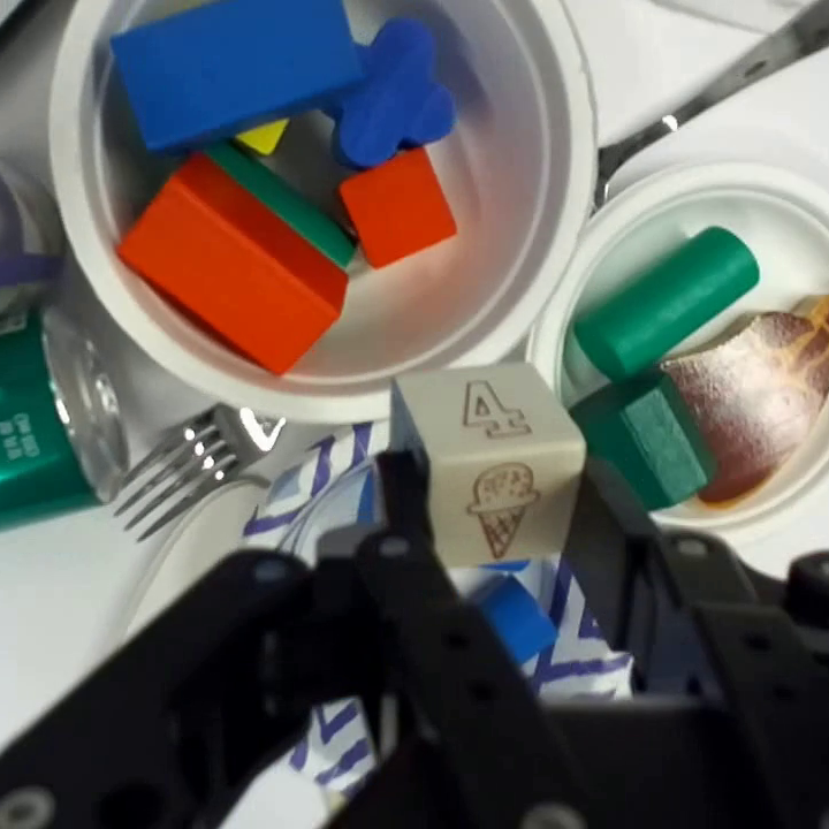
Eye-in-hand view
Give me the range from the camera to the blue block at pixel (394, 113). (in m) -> 0.246 m
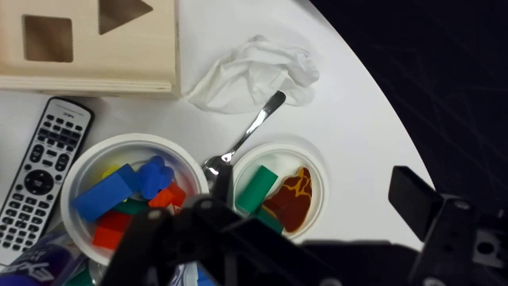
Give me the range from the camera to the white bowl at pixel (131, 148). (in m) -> 0.332 m
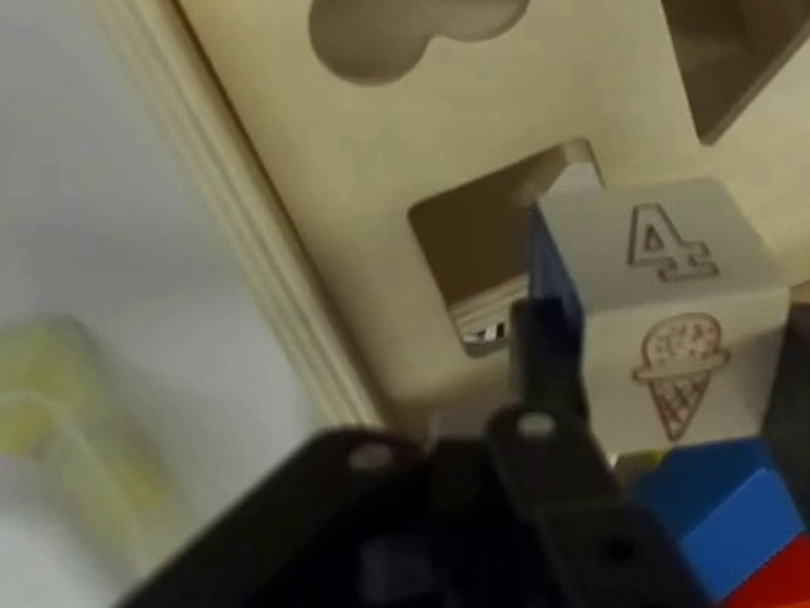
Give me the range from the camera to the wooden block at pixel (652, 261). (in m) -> 0.160 m
